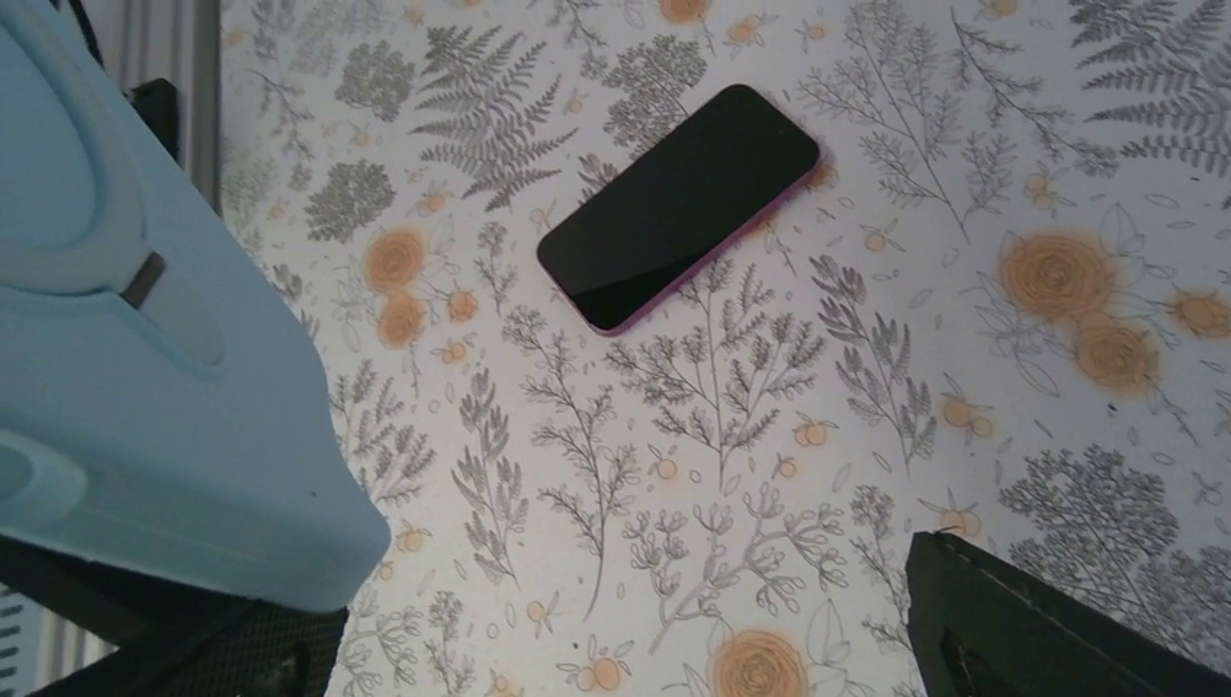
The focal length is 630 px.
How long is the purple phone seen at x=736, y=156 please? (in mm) 145 mm
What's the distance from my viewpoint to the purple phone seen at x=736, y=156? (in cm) 32.2 cm
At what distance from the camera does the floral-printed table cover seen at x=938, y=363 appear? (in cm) 27.8 cm
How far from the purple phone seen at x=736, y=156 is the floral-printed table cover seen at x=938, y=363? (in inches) 5.6 in
